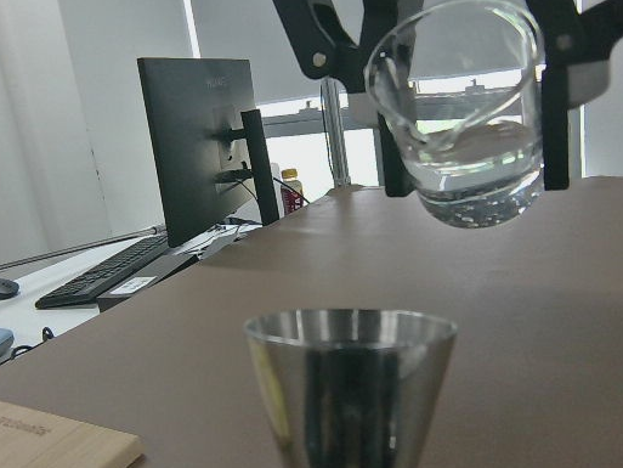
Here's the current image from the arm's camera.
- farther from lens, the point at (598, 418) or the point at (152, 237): The point at (152, 237)
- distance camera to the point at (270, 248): 0.993m
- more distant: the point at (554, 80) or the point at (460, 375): The point at (460, 375)
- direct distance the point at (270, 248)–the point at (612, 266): 0.531m
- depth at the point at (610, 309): 0.593m
